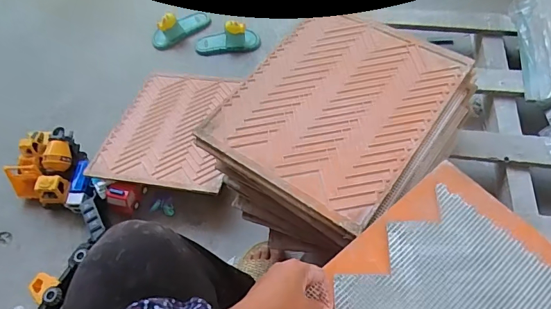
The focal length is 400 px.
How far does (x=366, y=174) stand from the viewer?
1.792ft

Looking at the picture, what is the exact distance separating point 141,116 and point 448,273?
66.4cm

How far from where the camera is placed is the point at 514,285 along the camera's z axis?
0.430 m

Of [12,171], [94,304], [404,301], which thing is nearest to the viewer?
[94,304]

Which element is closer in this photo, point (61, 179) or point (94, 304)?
point (94, 304)

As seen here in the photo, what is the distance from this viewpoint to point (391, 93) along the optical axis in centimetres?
60.2

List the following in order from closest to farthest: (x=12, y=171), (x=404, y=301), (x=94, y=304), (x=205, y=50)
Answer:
(x=94, y=304), (x=404, y=301), (x=12, y=171), (x=205, y=50)

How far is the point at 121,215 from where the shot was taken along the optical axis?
2.546ft

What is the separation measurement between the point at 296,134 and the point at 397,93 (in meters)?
0.163

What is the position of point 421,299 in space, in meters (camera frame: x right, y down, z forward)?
(0.159, 0.158, 0.440)

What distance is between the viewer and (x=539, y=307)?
1.373ft

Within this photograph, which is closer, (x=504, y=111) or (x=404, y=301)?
(x=404, y=301)

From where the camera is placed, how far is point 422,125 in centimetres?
57.0

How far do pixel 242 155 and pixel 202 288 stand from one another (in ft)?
0.737

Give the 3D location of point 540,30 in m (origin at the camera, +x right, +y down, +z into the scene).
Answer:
(0.514, -0.240, 0.784)

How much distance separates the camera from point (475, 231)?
460 mm

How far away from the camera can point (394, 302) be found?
17.31 inches

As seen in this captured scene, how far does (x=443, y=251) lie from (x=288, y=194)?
20.3 cm

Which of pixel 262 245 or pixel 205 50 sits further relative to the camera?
pixel 205 50

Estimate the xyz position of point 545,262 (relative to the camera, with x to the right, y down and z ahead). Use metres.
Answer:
(0.291, 0.116, 0.435)

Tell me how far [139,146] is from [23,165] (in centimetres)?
20.6

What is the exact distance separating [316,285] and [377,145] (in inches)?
9.06

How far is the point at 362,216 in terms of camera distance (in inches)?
20.40
